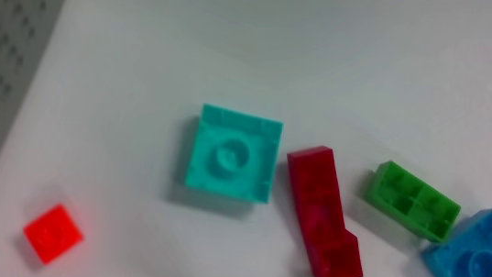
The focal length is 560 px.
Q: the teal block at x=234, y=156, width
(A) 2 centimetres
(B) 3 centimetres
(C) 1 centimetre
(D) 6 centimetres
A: (B) 3 centimetres
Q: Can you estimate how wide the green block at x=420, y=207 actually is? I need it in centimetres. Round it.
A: 2 centimetres
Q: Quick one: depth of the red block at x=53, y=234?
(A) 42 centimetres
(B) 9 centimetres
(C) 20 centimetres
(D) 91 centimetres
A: (C) 20 centimetres
